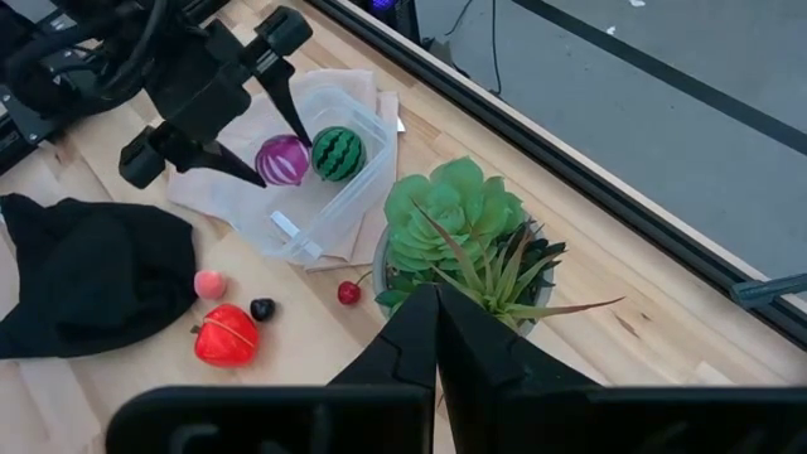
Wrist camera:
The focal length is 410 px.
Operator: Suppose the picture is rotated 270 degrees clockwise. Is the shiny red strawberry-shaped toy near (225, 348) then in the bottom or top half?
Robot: bottom
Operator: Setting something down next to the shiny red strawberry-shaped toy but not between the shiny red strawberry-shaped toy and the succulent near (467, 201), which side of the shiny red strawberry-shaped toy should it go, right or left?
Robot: left
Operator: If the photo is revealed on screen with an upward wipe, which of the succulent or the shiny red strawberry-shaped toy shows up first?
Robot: the shiny red strawberry-shaped toy
